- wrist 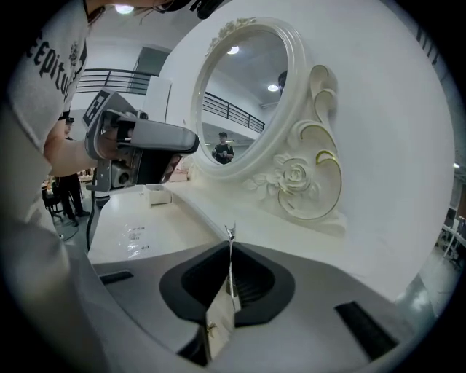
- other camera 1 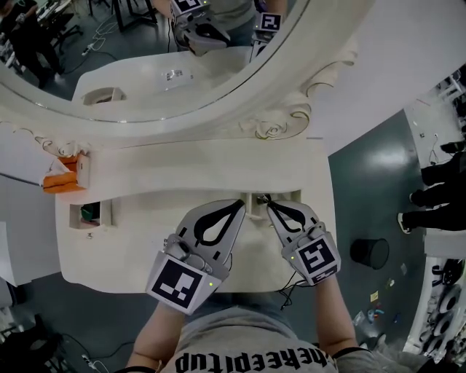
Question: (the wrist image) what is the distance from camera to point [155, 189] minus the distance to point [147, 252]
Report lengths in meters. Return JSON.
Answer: {"answer_m": 0.231}

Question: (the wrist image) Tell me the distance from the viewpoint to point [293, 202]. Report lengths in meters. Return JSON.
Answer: {"answer_m": 0.193}

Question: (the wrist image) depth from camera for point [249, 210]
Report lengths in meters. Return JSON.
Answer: {"answer_m": 0.260}

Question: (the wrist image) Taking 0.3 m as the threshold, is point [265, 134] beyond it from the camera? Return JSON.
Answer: {"answer": false}

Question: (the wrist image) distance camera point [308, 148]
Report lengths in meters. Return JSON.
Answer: {"answer_m": 0.167}

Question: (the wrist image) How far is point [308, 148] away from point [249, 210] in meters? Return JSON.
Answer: {"answer_m": 0.181}

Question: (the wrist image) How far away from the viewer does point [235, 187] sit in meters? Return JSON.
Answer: {"answer_m": 0.308}

